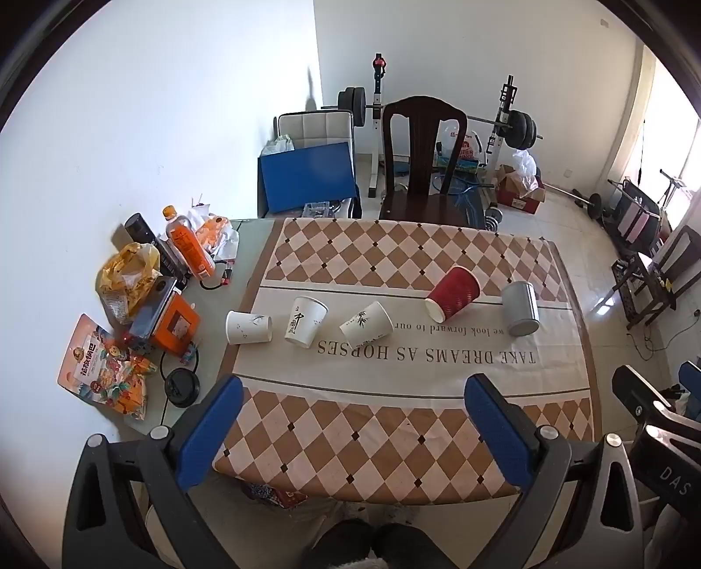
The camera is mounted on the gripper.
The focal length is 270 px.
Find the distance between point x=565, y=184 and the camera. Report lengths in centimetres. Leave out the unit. 219
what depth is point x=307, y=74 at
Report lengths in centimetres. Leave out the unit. 156
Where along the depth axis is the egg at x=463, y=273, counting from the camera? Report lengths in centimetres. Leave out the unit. not in view
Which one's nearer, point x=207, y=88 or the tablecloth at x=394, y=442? tablecloth at x=394, y=442
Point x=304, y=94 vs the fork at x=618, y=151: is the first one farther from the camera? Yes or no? not visible
